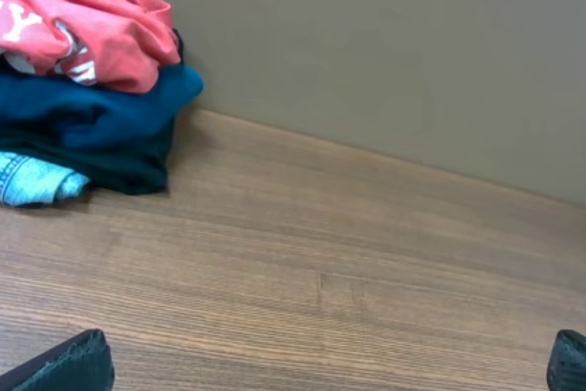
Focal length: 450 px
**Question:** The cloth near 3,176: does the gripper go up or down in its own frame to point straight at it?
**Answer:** Down.

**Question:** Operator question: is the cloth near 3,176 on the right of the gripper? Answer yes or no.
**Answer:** No.

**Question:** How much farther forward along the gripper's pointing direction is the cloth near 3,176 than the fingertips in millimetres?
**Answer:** 235 millimetres.

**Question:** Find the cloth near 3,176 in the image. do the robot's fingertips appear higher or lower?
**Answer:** Lower.

